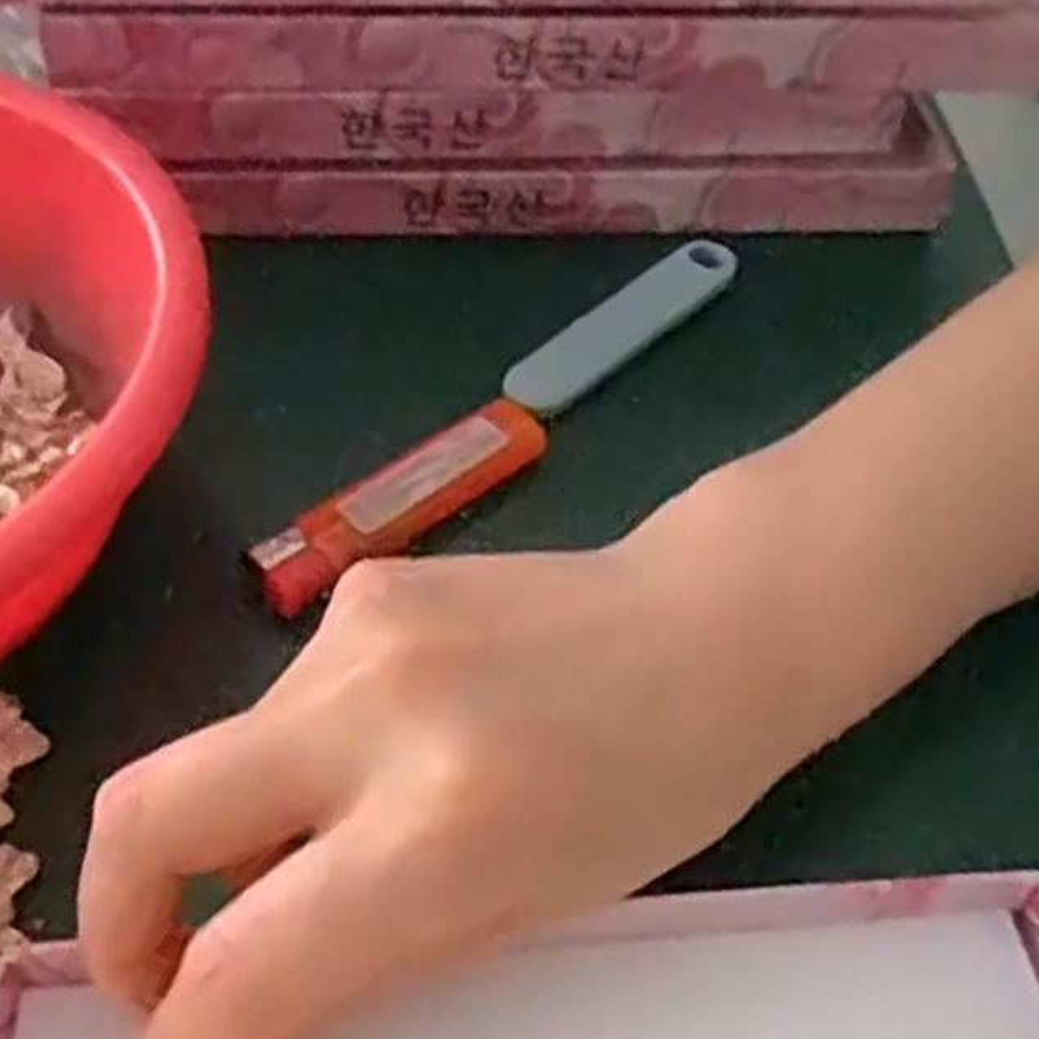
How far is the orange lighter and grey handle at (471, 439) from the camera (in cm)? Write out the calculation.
Edge pixels: (265, 596), (738, 262)
Physical size ~ 15.1 cm
Size in the image = sqrt((738 - 265)**2 + (596 - 262)**2) = 579 px
Focal length ~ 1300 px
Depth = focal length * physical size / size in the image = 1300 * 15.1 / 579 = 33.9 cm
